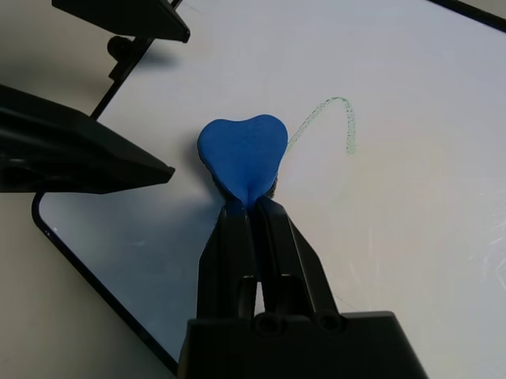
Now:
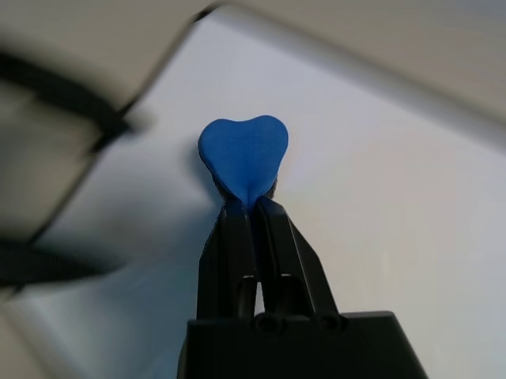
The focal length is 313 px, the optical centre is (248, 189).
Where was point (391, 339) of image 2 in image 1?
on the gripper
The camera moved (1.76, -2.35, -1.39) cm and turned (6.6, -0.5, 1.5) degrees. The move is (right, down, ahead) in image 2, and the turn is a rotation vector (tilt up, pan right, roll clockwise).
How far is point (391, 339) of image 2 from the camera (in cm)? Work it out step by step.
Same point in image 1: it moves with the camera, so can't triangulate
Depth ≈ 6.4 cm
